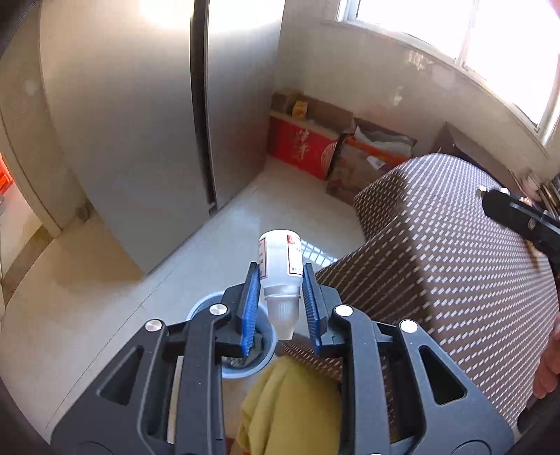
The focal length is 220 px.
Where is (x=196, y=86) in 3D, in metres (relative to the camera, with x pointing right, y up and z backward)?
(-0.258, 0.396, -0.536)

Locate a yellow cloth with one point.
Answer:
(291, 410)

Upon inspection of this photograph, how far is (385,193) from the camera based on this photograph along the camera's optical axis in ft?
1.001

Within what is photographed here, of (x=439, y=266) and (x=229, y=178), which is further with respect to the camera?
(x=229, y=178)

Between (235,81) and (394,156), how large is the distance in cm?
78.1

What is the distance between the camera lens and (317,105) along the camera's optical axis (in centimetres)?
119.3

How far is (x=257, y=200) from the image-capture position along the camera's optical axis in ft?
3.632

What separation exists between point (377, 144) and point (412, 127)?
292 mm

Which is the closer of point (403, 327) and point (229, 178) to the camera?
point (403, 327)

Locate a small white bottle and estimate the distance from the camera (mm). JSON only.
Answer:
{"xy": [280, 257], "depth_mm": 119}

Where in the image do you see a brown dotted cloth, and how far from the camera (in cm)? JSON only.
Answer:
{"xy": [455, 263], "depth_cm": 16.9}

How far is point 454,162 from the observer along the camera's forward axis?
329 millimetres

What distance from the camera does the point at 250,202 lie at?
3.573 ft

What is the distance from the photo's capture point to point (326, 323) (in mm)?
75

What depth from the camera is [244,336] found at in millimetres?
70

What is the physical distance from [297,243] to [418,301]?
0.120 meters

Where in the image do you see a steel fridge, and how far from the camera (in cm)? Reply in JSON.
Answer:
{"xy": [140, 123], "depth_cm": 43.2}

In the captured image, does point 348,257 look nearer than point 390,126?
Yes

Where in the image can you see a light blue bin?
(267, 346)

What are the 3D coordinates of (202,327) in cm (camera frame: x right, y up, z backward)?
(-2.8, -4.0, -6.6)

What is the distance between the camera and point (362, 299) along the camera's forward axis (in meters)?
0.224
